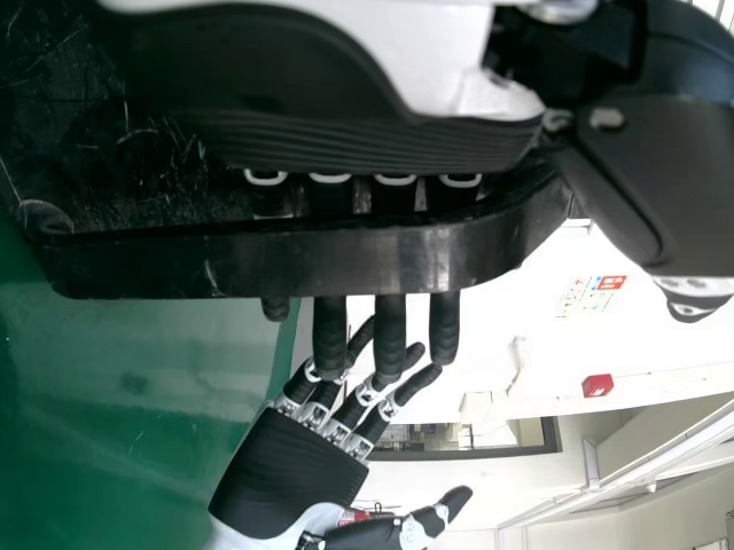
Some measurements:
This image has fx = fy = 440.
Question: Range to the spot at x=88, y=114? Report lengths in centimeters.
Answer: about 14.1 cm

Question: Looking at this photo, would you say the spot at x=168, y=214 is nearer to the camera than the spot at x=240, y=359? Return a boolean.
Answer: true

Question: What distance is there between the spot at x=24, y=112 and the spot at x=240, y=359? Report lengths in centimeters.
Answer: about 45.1 cm

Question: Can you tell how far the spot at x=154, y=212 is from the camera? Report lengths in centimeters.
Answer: about 17.8 cm

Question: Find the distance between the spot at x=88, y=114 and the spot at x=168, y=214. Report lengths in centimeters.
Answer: about 5.5 cm

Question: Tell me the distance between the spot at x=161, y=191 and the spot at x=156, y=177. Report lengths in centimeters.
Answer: about 0.8 cm

